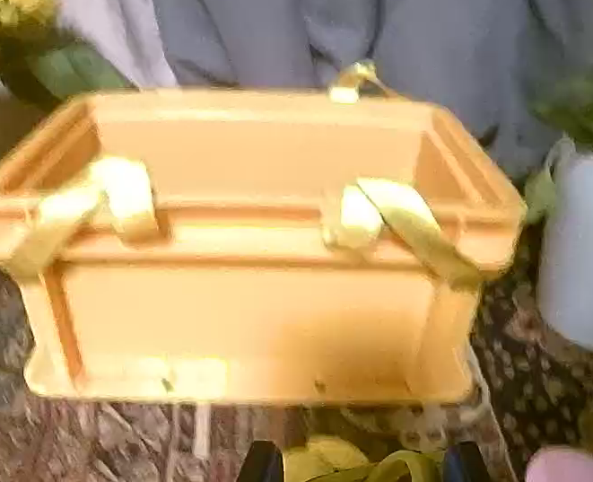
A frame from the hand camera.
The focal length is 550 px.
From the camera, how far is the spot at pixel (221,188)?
438 millimeters
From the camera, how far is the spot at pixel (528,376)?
363 millimeters
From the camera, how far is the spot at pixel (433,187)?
386 millimeters
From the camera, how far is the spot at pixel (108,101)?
407 millimeters
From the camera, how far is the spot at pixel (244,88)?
476 millimeters
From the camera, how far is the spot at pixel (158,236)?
263 millimeters
